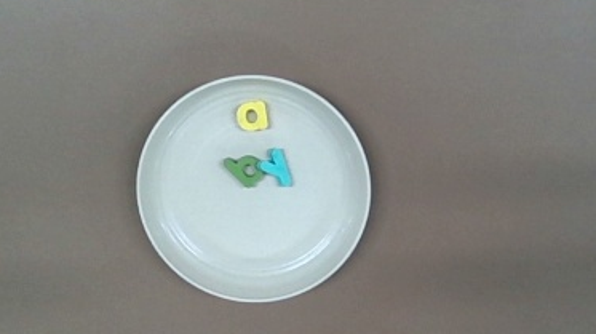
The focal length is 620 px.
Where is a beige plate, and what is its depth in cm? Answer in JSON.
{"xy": [210, 238], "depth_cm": 55.6}
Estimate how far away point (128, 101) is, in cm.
52.9
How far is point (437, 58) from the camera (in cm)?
52.1
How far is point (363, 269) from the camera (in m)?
0.570
